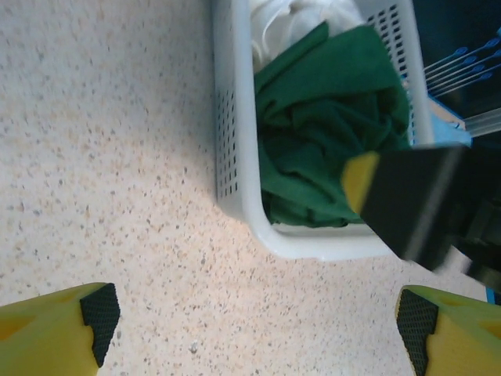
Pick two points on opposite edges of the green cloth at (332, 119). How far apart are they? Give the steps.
True size ≈ 15.6 cm
Endpoints: (327, 26), (339, 226)
Size in the image = sqrt((339 - 327)^2 + (226 - 26)^2) = 200 px
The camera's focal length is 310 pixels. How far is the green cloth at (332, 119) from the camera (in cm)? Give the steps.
Depth = focal length * true size / size in the image = 310 * 15.6 / 200 = 24.2 cm
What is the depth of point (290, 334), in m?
0.314
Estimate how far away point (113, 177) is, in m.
0.241
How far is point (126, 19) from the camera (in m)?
0.270
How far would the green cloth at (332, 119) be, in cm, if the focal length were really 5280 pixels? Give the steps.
Depth = focal length * true size / size in the image = 5280 * 15.6 / 200 = 411.8 cm
